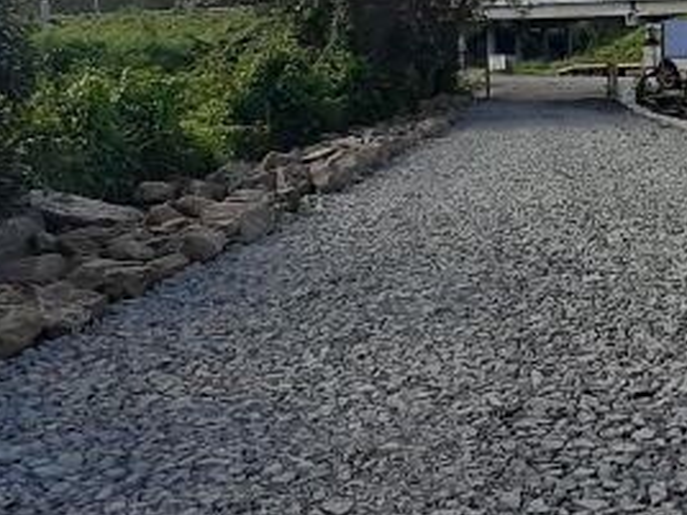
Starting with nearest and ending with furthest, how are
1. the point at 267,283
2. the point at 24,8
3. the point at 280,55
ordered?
1. the point at 267,283
2. the point at 24,8
3. the point at 280,55

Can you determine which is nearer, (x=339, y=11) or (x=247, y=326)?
(x=247, y=326)

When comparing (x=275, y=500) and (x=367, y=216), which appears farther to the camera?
(x=367, y=216)

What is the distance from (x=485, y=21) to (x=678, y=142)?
14704 millimetres

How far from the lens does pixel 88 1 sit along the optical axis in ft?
230

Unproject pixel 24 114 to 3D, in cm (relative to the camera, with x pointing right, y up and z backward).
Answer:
(-276, 132, -984)

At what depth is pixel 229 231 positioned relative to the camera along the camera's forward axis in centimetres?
915

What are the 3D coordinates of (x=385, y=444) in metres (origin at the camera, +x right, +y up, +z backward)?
(0.21, -0.81, -4.37)

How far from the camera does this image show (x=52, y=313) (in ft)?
21.6

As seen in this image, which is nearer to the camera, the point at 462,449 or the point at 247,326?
the point at 462,449

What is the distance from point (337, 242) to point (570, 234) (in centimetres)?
213

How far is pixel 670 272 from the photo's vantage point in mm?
7068

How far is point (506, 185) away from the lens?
12.5 metres

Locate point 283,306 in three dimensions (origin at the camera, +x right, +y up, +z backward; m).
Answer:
(-0.35, -0.33, -6.94)

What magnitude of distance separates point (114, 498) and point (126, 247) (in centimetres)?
433

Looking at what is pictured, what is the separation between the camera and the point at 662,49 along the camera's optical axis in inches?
1365

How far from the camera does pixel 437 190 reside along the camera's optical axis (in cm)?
1230

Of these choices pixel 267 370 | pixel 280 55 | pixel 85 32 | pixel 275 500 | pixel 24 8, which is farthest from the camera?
pixel 85 32

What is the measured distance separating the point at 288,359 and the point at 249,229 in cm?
380

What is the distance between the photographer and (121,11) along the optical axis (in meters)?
65.6

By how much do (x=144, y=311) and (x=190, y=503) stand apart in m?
3.18

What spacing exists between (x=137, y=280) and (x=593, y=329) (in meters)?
3.37

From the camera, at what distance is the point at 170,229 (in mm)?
9220
